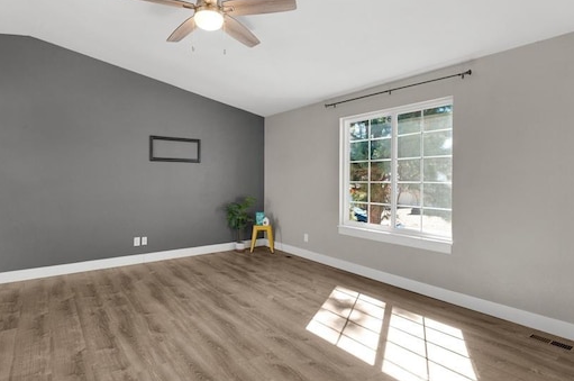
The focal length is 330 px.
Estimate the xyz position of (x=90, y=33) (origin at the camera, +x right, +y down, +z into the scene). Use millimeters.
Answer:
(-2396, -1913, 3791)

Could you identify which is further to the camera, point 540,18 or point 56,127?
point 56,127

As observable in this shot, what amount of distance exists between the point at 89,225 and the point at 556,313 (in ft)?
17.5

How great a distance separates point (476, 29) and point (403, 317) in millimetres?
2623

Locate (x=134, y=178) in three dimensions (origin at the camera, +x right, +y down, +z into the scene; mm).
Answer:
(-2358, -191, 4850)

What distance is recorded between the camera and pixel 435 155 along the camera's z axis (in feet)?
12.4

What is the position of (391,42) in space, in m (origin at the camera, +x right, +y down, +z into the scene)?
(0.99, -1.42, 3.19)

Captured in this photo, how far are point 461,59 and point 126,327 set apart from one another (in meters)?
4.06

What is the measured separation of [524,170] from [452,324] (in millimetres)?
1517

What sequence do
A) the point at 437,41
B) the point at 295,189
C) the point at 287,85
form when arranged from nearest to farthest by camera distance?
the point at 437,41, the point at 287,85, the point at 295,189

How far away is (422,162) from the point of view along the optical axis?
3877 mm

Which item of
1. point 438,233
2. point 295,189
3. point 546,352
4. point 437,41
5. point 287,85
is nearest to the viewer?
point 546,352

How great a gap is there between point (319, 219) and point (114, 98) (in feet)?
11.9

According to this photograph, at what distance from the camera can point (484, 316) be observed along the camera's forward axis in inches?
127

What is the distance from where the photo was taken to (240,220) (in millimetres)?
5801

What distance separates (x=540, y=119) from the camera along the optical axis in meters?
2.96

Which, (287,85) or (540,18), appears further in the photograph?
(287,85)

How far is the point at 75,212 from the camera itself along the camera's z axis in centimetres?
437

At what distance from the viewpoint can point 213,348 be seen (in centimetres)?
248

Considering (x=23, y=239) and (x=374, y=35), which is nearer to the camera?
(x=374, y=35)

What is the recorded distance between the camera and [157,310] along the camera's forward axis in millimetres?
3164

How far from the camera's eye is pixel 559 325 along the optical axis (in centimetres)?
286

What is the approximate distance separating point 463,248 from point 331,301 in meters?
1.45
